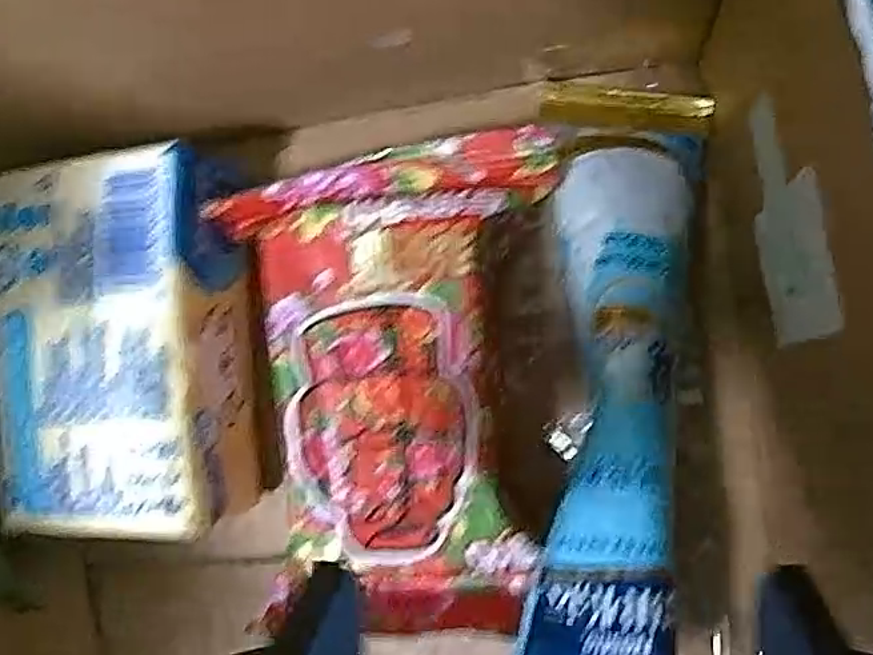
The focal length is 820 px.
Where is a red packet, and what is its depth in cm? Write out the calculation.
Location: (373, 284)
Edge pixels: (377, 154), (486, 629)
Span in the image = sqrt((486 - 377)^2 + (629 - 154)^2) = 487 px
True span: about 10.9 cm
Distance from the camera = focal length * true span / span in the image = 820 * 10.9 / 487 = 18.4 cm
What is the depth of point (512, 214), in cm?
17.5
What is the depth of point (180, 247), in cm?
17.2
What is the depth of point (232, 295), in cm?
19.6
